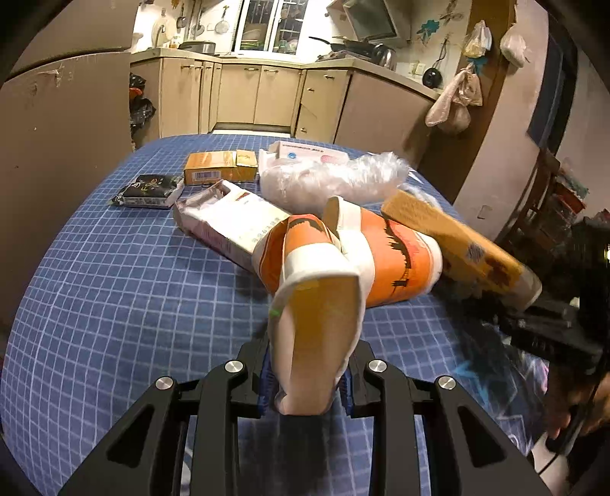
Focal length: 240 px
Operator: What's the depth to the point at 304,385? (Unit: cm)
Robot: 7.7
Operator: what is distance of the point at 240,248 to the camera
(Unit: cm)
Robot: 16.4
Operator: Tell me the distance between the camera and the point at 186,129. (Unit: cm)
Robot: 114.7
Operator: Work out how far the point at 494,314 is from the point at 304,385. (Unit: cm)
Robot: 17.1
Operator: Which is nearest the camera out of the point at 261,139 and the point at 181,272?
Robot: point at 181,272
